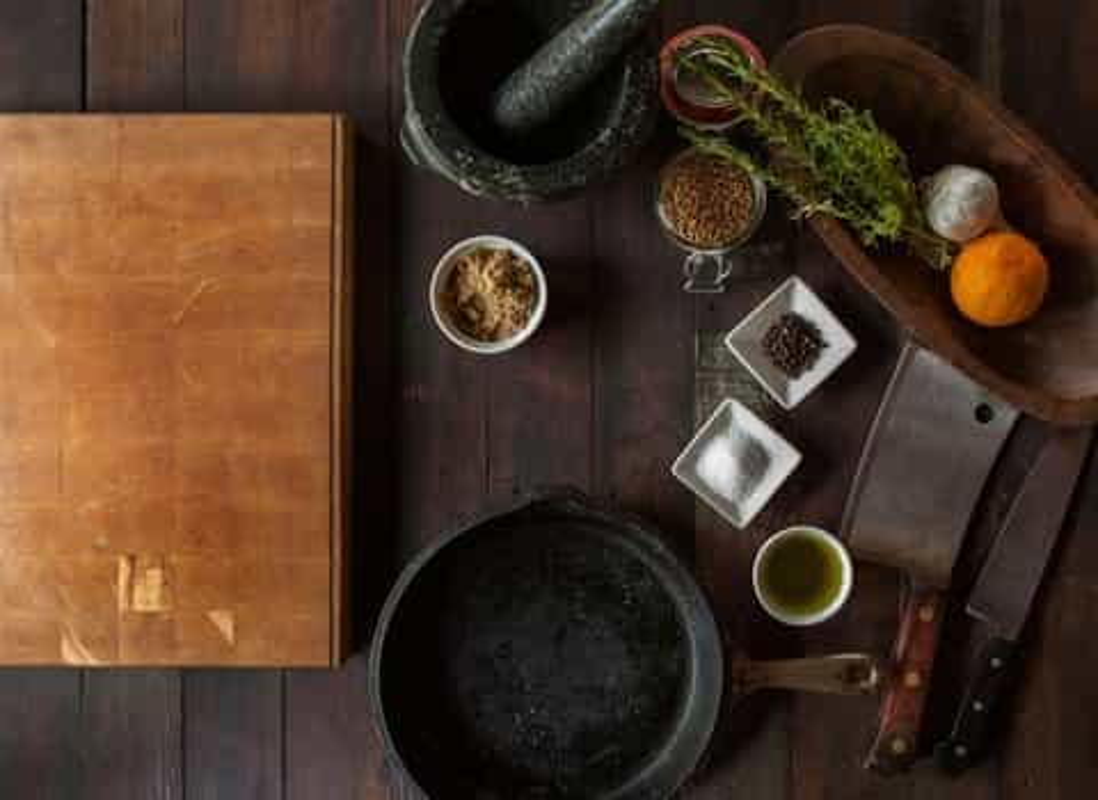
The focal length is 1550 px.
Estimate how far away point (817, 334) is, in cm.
115.9
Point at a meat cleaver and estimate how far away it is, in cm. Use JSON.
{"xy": [920, 517], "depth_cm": 116.4}
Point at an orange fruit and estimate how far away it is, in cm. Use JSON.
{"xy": [998, 280], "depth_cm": 108.6}
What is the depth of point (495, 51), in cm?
110.2
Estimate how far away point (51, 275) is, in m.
1.143
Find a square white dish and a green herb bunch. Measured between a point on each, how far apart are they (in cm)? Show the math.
Square white dish: at (762, 323), depth ~ 116.0 cm
Green herb bunch: at (815, 152), depth ~ 108.8 cm
Difference in the image plane ~ 12.0 cm
Depth difference = 116.0 - 108.8 = 7.2 cm
Straight-line distance = sqrt(difference in the image plane**2 + depth difference**2) = sqrt(12.0**2 + 7.2**2) = 14.0 cm
